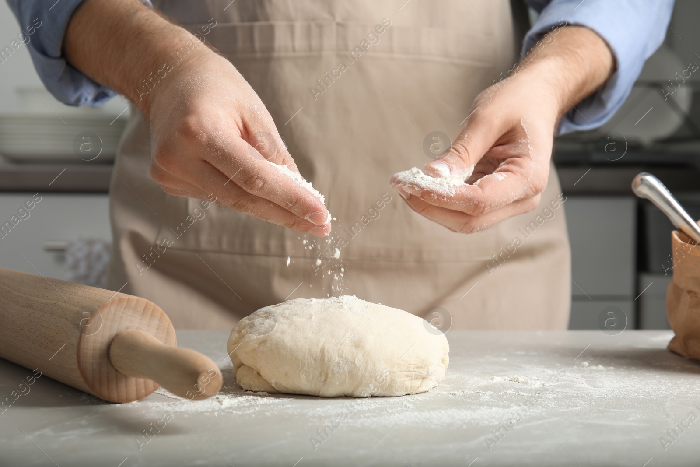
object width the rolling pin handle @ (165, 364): 29 mm
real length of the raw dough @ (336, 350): 189 mm
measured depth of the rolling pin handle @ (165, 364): 688 mm
